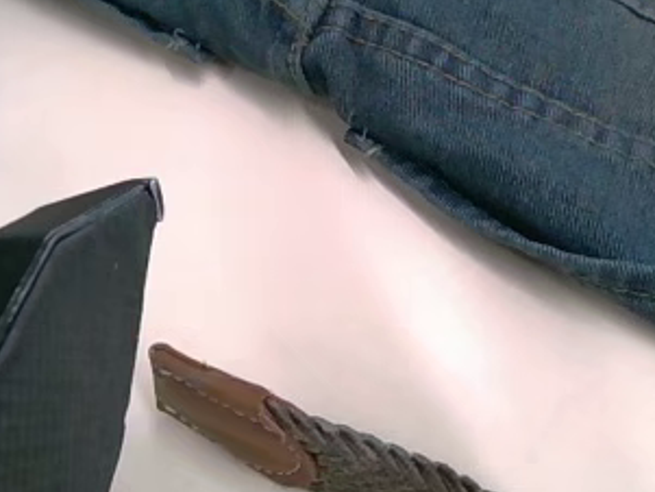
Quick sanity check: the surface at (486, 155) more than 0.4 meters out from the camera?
No
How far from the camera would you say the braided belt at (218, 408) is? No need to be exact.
18 centimeters
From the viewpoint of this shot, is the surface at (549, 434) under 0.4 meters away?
Yes
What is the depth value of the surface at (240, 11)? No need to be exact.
25 centimeters
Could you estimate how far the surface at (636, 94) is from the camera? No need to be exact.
22 centimeters
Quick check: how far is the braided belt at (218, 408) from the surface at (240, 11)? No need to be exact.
12 centimeters
